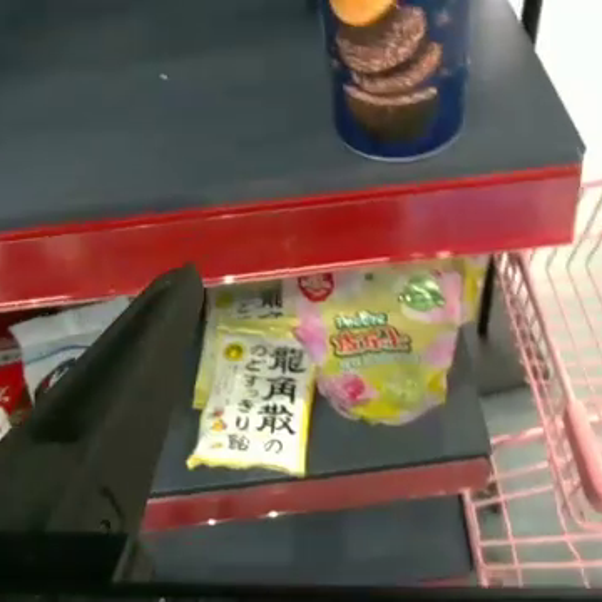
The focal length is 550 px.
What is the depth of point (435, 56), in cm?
22.0
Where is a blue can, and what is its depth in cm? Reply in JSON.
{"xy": [397, 40], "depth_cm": 21.1}
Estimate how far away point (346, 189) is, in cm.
25.4
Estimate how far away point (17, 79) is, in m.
0.336
